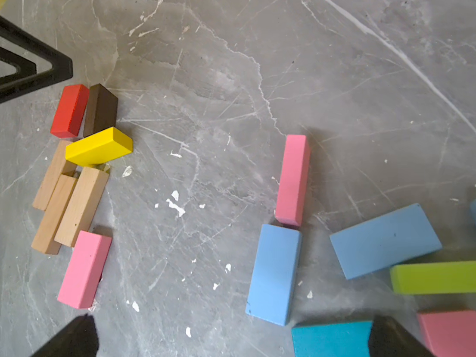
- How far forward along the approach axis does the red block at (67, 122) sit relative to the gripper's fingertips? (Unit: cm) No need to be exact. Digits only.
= 26
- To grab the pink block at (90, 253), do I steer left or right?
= left
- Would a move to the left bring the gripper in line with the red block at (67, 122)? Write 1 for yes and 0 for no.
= 1
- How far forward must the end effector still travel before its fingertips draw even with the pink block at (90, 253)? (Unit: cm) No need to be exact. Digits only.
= 14
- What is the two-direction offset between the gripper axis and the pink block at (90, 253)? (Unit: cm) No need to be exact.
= left by 13 / down by 10
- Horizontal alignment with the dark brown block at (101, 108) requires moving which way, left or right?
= left
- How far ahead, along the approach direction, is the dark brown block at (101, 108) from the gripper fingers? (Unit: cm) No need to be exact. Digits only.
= 25
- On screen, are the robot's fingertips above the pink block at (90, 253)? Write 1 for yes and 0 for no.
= 0
